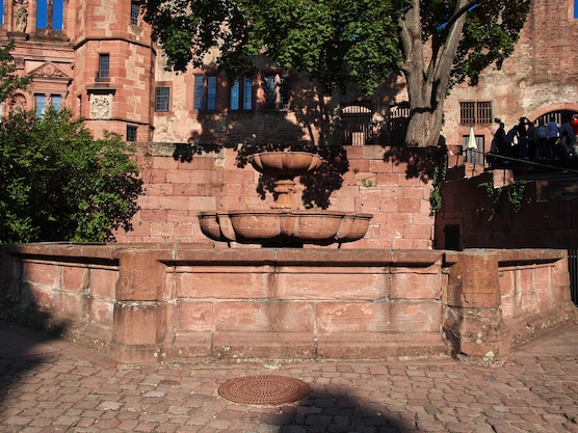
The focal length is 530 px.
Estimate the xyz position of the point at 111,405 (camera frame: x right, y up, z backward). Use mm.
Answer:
(-1355, -1446, -4019)

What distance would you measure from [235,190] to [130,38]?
12.9 metres

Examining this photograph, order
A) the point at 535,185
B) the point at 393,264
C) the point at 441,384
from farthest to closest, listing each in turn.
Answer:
the point at 535,185 > the point at 393,264 > the point at 441,384

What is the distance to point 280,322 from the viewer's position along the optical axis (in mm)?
5269

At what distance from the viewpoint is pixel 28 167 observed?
40.5ft

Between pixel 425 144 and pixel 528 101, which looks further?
pixel 528 101

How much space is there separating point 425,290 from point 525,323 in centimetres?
161

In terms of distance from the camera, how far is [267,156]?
323 inches

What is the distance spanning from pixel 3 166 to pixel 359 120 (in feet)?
59.7

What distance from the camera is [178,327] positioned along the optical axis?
5262 mm

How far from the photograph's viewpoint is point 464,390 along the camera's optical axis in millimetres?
4449

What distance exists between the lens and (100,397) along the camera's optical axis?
166 inches

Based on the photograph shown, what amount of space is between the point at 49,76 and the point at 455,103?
67.8 ft

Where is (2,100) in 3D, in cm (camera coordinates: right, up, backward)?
(-774, 315, -1415)

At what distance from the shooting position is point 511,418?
3.85m

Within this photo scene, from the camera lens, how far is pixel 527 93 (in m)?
26.9

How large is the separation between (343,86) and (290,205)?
26.6ft

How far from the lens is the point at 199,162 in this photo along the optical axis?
51.4ft

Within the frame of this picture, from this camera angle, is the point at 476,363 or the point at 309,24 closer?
the point at 476,363

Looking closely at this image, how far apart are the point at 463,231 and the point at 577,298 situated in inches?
199

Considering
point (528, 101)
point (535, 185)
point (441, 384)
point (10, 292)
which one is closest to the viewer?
point (441, 384)

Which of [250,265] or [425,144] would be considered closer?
[250,265]

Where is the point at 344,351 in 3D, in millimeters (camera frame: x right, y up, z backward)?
(543, -1322, -5186)
